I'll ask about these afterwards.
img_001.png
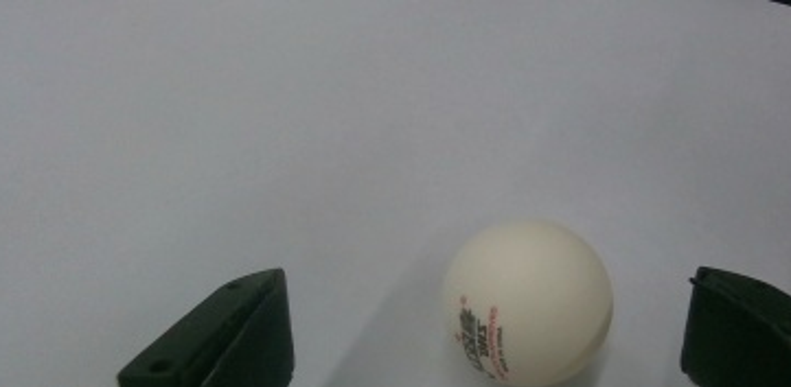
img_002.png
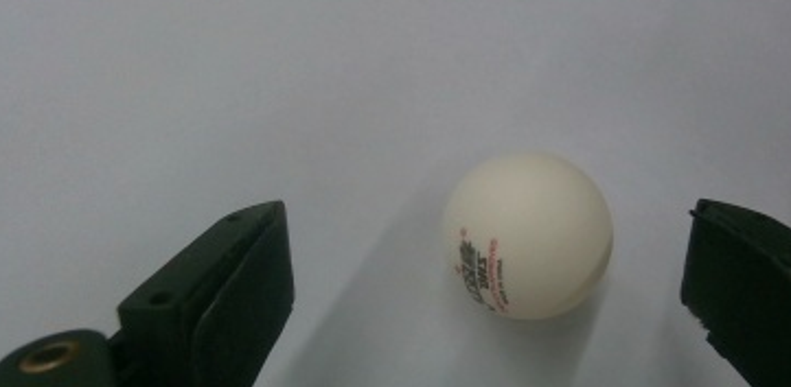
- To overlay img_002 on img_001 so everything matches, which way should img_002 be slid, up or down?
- Down
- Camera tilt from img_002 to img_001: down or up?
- Up
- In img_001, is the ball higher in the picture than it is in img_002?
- No
